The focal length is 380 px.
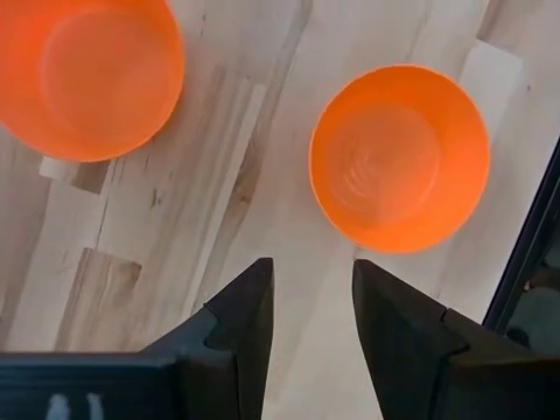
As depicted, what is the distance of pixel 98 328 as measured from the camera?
0.941 ft

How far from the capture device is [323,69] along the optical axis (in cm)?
27.7

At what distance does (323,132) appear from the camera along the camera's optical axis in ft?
0.864

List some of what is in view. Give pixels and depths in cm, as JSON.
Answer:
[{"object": "near-edge bowl", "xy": [399, 158], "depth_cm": 28.8}]

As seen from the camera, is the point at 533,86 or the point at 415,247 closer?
the point at 415,247

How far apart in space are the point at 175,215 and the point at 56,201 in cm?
8.4

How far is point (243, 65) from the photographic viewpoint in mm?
272

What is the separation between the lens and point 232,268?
29.0 cm

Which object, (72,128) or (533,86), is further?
(533,86)

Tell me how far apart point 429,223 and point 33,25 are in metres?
0.295

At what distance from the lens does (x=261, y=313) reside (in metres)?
0.077

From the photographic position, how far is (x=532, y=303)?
1175mm

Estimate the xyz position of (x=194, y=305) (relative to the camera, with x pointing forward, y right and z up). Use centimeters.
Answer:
(29.1, -6.6, -7.3)

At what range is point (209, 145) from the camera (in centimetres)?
27.7

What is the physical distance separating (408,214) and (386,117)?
0.248 ft

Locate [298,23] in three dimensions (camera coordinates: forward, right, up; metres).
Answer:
(0.272, 0.013, 0.134)

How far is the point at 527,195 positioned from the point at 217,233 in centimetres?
25.2

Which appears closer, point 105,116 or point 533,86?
point 105,116
